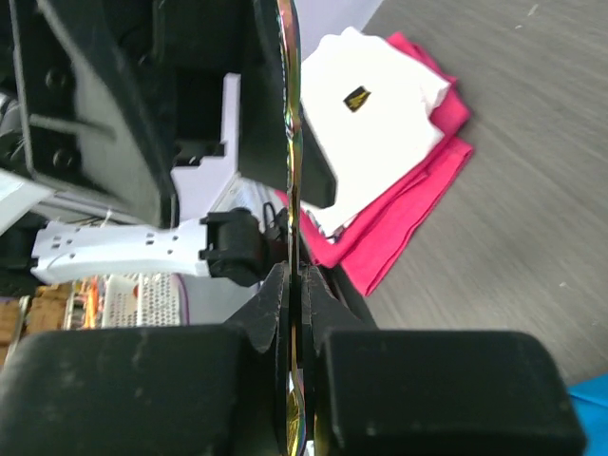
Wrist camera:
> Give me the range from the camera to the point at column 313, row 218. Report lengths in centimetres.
48.9 centimetres
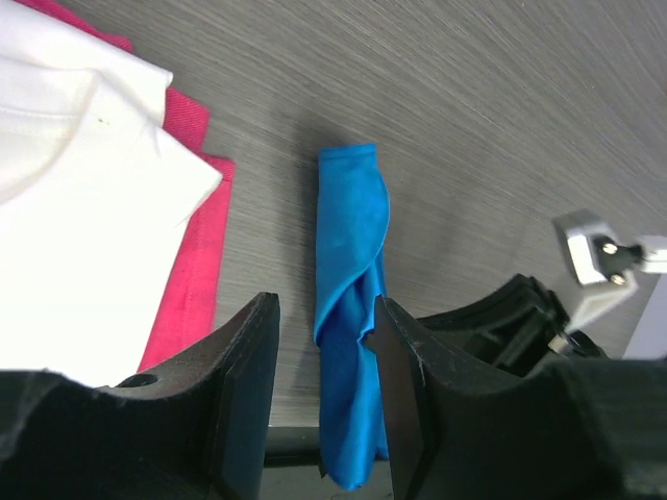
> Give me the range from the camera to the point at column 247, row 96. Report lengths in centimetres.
27.0 centimetres
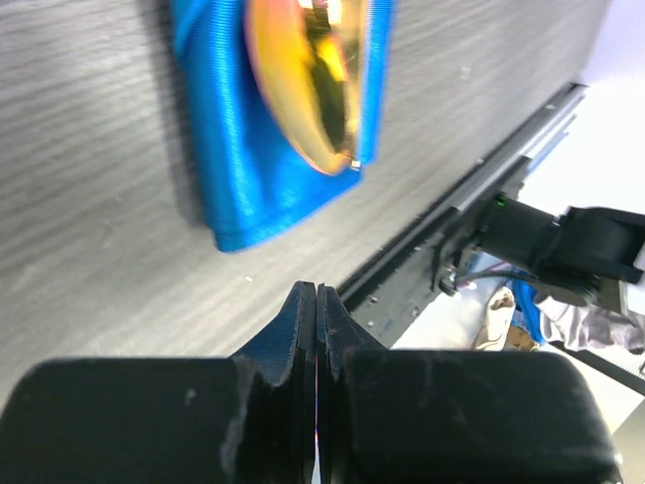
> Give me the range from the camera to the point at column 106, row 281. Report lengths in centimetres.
12.8 centimetres
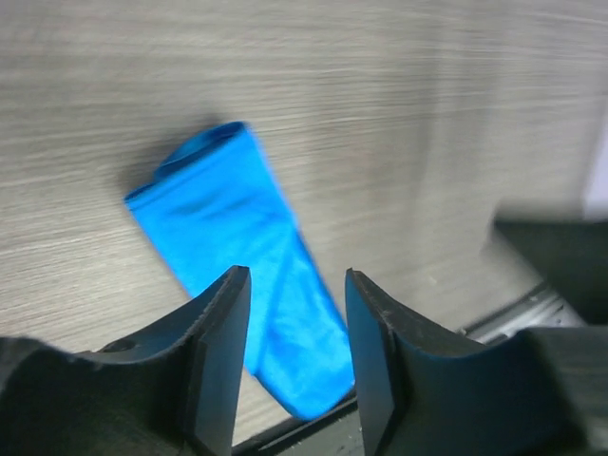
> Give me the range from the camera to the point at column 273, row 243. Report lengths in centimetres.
26.2 centimetres
